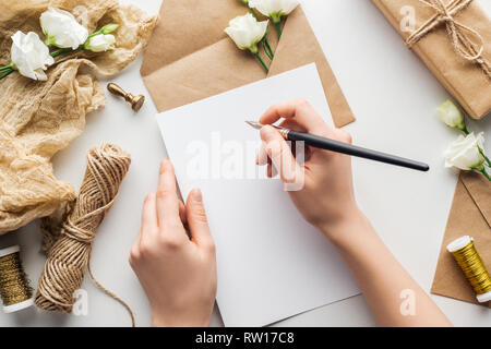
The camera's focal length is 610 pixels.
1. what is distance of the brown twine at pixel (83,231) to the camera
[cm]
61.5 centimetres from the camera.
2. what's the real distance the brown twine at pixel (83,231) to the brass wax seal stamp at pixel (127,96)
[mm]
147 millimetres
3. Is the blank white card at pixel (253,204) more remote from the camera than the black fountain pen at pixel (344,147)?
yes
